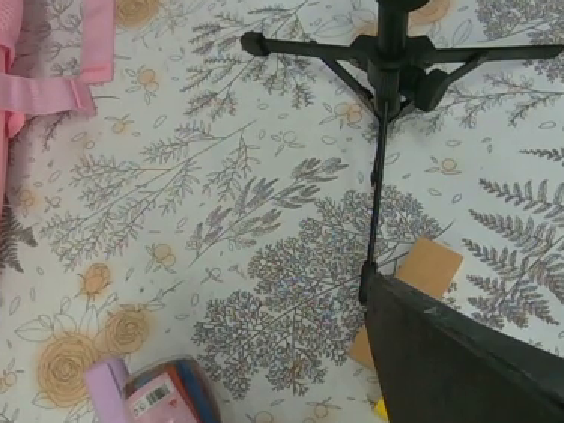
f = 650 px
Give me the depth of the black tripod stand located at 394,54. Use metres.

0.331 metres

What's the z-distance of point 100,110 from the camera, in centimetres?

43.9 centimetres

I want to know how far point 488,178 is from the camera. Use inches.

15.2 inches

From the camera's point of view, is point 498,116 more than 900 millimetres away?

no

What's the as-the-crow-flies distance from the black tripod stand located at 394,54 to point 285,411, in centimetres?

19.1 centimetres

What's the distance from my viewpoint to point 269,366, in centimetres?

35.9 centimetres

